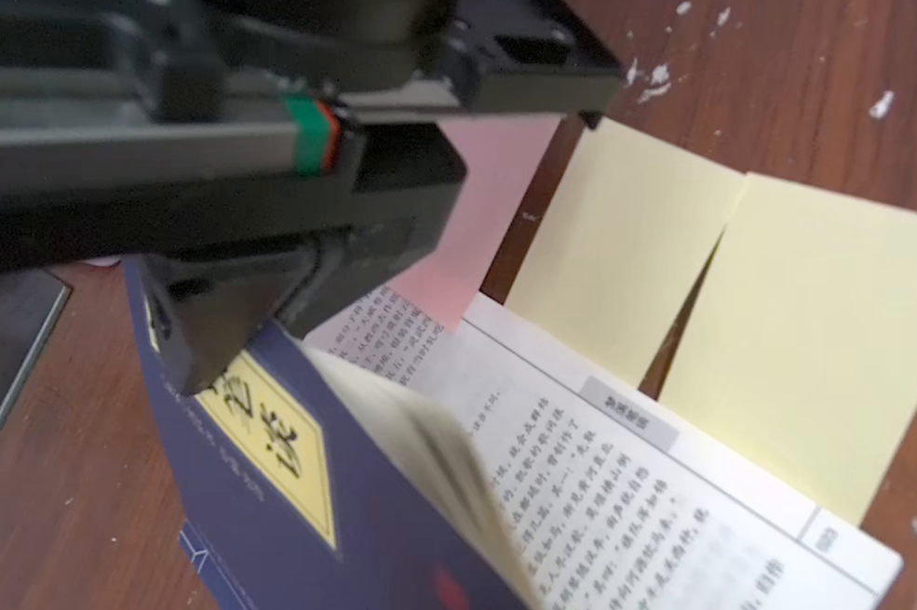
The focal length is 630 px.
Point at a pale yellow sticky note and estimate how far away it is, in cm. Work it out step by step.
Pixel: (837, 292)
Opposite edges: (756, 462), (876, 204)
Size in the image = sqrt((876 - 756)**2 + (462 - 204)**2) = 285 px
True size ~ 6.8 cm
Depth = focal length * true size / size in the image = 630 * 6.8 / 285 = 15.0 cm
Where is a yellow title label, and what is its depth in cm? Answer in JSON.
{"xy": [253, 408], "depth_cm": 12.7}
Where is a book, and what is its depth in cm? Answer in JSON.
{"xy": [663, 559], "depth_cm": 15.5}
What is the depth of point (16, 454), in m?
0.314
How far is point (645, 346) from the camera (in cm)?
17.4
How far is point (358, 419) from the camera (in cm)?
9.7
